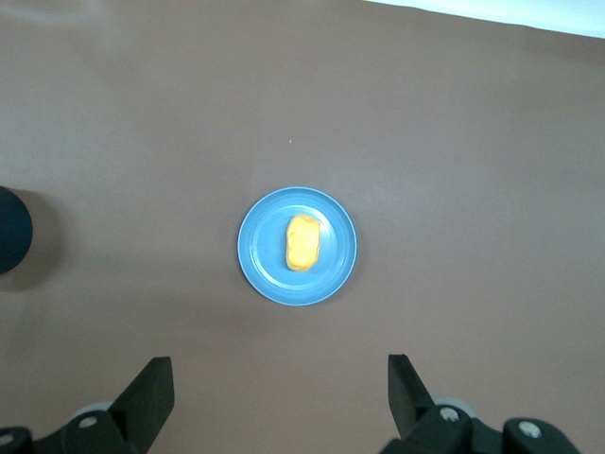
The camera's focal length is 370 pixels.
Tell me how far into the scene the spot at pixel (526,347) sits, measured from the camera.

Close to 63.5 cm.

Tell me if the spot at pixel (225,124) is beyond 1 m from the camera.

No

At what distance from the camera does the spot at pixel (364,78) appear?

About 62.4 cm.

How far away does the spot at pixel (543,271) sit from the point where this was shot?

63.3 cm.

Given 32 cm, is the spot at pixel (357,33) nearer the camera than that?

No

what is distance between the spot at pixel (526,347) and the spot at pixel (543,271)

~13.6 cm

